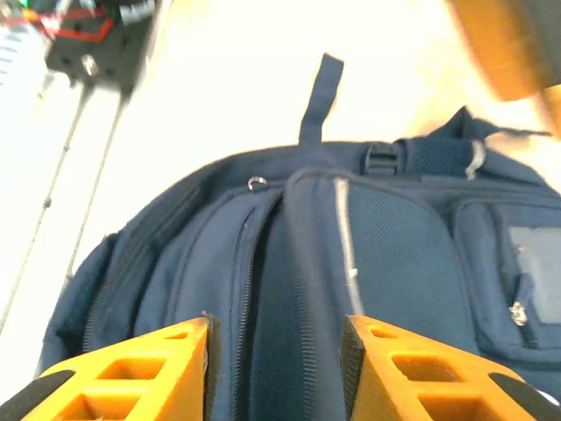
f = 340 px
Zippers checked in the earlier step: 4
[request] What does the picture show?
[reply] A dark blue bag with zippers lies on a pale surface in front of an orange and black gripper.
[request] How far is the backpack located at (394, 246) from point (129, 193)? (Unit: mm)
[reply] 209
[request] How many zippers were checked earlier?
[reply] Four zippers were checked in the earlier step.
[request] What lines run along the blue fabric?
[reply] Zippers and seams
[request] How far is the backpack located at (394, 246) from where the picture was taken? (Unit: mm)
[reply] 198
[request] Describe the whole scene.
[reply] A navy blue bag with several zippers, straps and a buckle lies on a pale, brightly lit surface. Two orange gripper fingers with black tips reach in from the bottom edge. Blurry dark equipment with a red wire is at the top left, and a blurry orange and dark object is at the top right.
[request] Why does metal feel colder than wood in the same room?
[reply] Metal conducts heat away from your skin faster than wood does.
